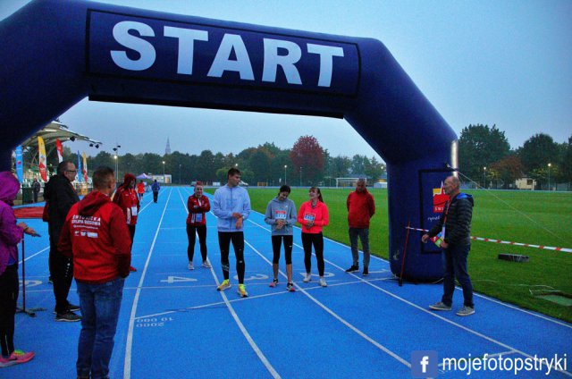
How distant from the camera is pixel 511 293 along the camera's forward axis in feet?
21.8

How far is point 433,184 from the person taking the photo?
23.4 ft

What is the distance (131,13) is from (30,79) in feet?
5.32

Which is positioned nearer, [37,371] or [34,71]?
[37,371]

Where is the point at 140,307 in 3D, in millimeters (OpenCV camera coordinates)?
(-2263, 1831, 5906)

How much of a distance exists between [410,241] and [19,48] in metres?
6.80

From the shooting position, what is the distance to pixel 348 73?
628cm

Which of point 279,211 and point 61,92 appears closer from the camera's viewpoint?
point 61,92

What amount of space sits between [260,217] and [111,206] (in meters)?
17.3

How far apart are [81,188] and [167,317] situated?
40.5 metres

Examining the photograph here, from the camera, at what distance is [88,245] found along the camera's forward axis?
3221mm

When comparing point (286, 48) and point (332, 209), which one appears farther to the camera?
point (332, 209)

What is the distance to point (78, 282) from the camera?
10.7ft

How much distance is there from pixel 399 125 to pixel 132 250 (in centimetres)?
808

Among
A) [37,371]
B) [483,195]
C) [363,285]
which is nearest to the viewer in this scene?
[37,371]

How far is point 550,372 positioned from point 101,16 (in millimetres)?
6883

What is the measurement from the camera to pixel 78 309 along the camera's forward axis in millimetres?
5691

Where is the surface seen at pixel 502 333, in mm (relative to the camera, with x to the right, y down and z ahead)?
(2796, 1862, 4891)

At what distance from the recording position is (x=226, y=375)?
374 centimetres

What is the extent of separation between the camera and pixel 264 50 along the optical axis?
5816mm

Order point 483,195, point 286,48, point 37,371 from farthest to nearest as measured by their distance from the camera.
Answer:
point 483,195 → point 286,48 → point 37,371

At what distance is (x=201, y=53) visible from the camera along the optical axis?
18.2 ft

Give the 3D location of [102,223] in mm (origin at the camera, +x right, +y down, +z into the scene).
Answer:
(-1551, 291, 3201)
